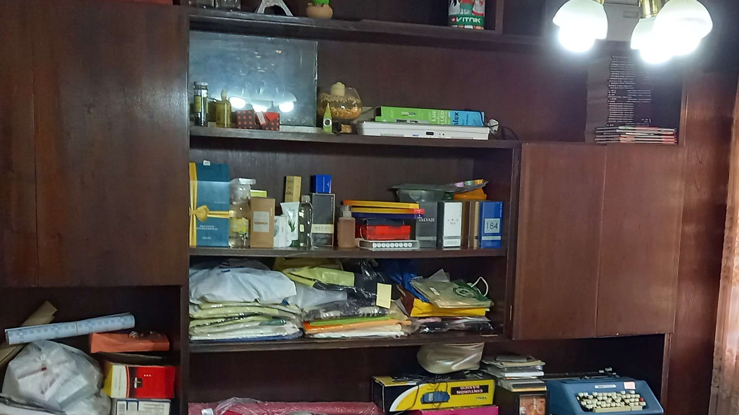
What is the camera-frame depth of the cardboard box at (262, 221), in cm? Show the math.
Edge pixels: (262, 197), (261, 248)
True size parallel to the image plane: about 15.7 cm
Apparent size = sqrt((262 - 261)^2 + (248 - 197)^2) = 51 px
Focal length: about 1050 px
Depth = focal length * true size / apparent size = 1050 * 15.7 / 51 = 323.2 cm
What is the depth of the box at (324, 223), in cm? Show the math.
Edge pixels: (323, 192), (322, 247)
True size parallel to the image plane: about 16.9 cm
Apparent size = sqrt((323 - 322)^2 + (247 - 192)^2) = 55 px
Depth = focal length * true size / apparent size = 1050 * 16.9 / 55 = 322.6 cm
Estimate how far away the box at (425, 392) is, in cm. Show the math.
Edge pixels: (371, 394), (495, 388)
True size parallel to the image plane: about 41.6 cm
Apparent size = sqrt((495 - 371)^2 + (394 - 388)^2) = 124 px
Depth = focal length * true size / apparent size = 1050 * 41.6 / 124 = 352.3 cm
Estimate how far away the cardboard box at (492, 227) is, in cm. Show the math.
Edge pixels: (491, 201), (489, 248)
True size parallel to the image plane: about 15.1 cm
Apparent size = sqrt((491 - 489)^2 + (248 - 201)^2) = 47 px
Depth = focal length * true size / apparent size = 1050 * 15.1 / 47 = 337.3 cm
